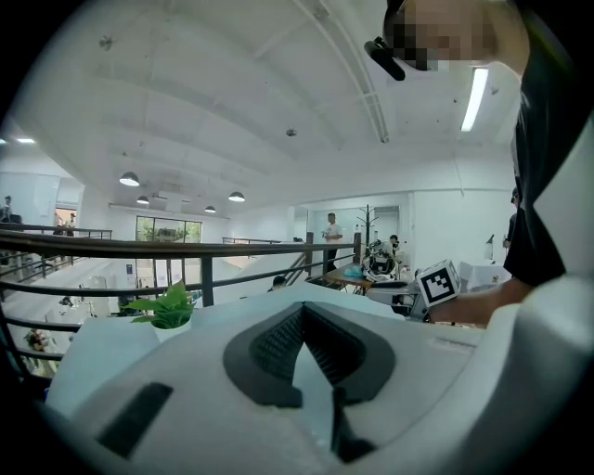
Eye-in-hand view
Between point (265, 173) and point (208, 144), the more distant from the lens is point (265, 173).
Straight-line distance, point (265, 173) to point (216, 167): 1.81 m.
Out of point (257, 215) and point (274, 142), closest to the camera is point (274, 142).
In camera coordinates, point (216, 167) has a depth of 4.24 m.
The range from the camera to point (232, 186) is 5.46 m.
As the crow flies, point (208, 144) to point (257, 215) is 3.00 m.
